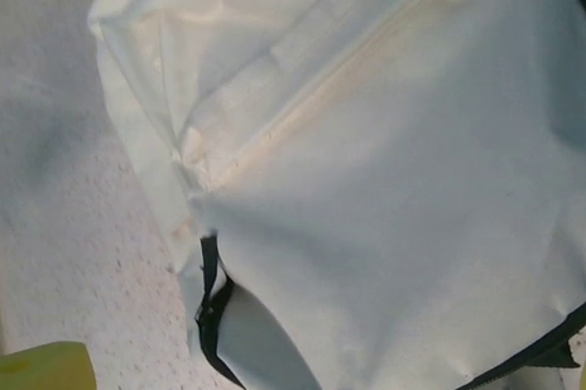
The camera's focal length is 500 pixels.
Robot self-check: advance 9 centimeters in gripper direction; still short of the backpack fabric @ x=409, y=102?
Yep
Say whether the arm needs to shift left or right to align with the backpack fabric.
Right
